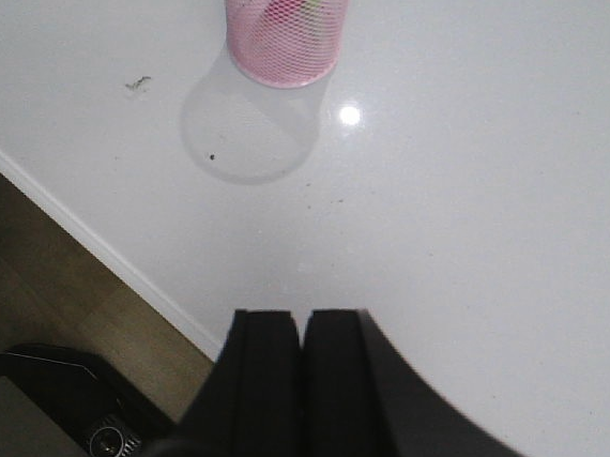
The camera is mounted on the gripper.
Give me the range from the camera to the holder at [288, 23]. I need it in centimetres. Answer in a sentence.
The z-distance from the camera to the holder at [288, 23] is 30.4 cm.
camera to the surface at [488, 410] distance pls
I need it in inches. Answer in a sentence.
Seen from the camera, the surface at [488, 410] lies at a depth of 12.0 in.
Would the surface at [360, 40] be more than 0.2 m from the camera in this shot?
yes
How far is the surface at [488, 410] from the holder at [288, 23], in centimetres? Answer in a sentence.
The real-world distance between the surface at [488, 410] and the holder at [288, 23] is approximately 24.8 cm.
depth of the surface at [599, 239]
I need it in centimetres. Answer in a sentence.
The surface at [599, 239] is at a depth of 34.7 cm.
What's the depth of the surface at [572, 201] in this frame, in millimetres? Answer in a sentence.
In this image, the depth of the surface at [572, 201] is roughly 355 mm.
